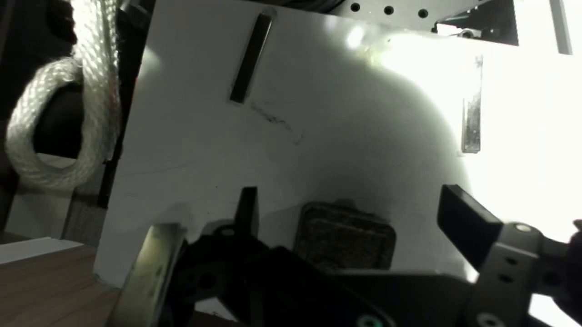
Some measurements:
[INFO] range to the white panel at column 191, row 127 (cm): 21.7
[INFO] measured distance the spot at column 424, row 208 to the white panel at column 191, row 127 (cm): 15.3
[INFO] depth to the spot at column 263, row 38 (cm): 21.4
